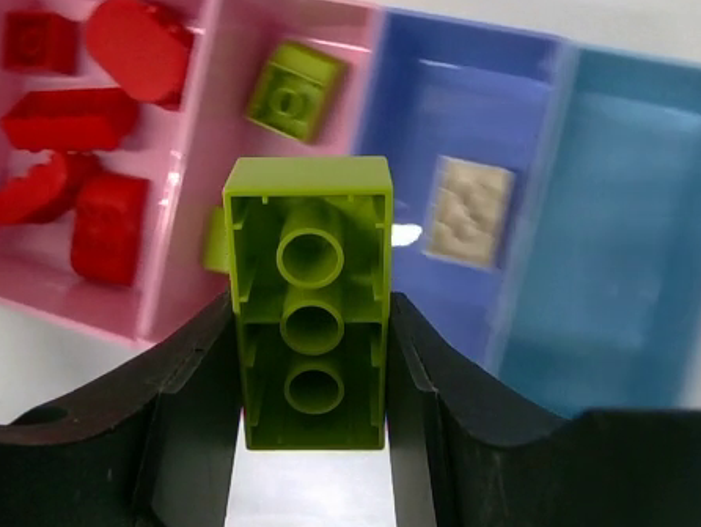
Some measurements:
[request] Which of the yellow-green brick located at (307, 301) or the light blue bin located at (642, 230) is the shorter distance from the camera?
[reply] the yellow-green brick
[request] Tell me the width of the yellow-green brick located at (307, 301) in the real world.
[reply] 3.1 cm
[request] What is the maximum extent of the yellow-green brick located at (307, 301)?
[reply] 6.4 cm
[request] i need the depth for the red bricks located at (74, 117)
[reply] 31.9 cm
